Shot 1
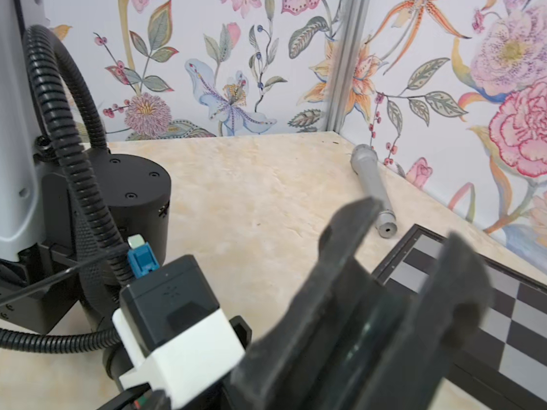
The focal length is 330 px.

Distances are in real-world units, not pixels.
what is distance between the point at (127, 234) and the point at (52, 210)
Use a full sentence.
The point at (52, 210) lies at a distance from the point at (127, 234) of about 0.048 m.
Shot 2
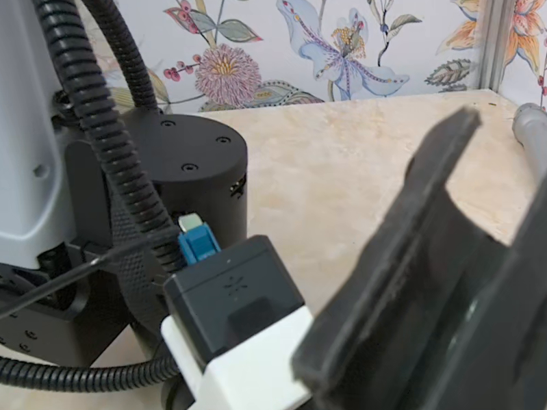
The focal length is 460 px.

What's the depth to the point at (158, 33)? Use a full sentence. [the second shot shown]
As far as I can tell, the point at (158, 33) is 0.683 m from the camera.
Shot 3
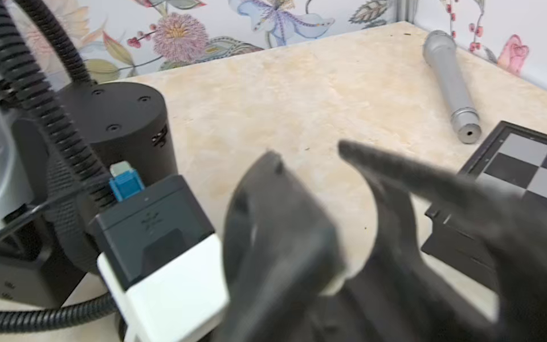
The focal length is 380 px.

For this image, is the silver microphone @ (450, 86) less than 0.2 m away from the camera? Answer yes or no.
no
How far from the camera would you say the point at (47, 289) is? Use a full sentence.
The camera sees the point at (47, 289) at a depth of 0.247 m.
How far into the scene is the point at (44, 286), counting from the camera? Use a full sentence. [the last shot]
The camera is separated from the point at (44, 286) by 0.245 m.
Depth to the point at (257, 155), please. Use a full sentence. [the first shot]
Looking through the camera, the point at (257, 155) is about 0.633 m away.
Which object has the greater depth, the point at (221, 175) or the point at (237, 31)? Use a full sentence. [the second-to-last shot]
In terms of distance to the camera, between the point at (221, 175) and the point at (237, 31) the larger belongs to the point at (237, 31).
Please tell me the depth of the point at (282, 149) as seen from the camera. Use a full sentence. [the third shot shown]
The point at (282, 149) has a depth from the camera of 0.430 m.
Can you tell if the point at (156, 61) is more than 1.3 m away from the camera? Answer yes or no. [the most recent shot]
no
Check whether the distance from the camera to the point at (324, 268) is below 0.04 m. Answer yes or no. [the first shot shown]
no
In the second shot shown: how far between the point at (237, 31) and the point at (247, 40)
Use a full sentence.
The segment joining the point at (237, 31) and the point at (247, 40) has a length of 0.017 m.
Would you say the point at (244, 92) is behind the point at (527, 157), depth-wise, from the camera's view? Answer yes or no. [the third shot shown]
yes
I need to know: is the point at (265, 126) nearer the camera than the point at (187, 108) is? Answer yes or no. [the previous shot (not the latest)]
yes
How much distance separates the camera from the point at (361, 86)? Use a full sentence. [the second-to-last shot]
The point at (361, 86) has a depth from the camera of 0.754 m.
